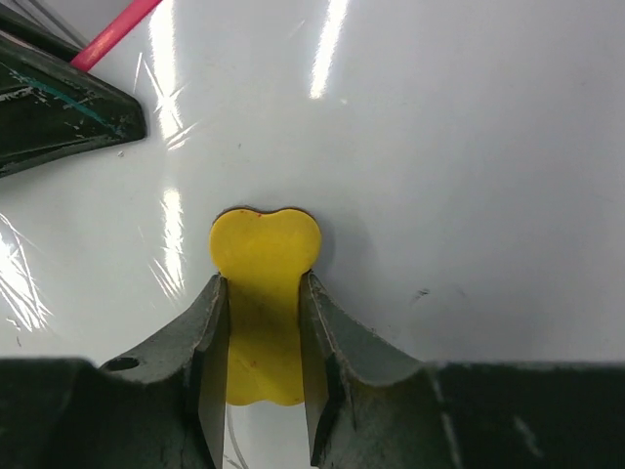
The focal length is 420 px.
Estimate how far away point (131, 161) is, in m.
0.16
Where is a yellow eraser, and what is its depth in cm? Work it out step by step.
Location: (263, 243)
Edge pixels: (265, 213), (265, 399)
Size in pixels = 399 - 213 = 186 px
Real size ≈ 6.6 cm
Distance from the camera = focal length * real size / size in pixels = 420 * 6.6 / 186 = 14.9 cm
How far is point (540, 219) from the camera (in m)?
0.15
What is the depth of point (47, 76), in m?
0.14
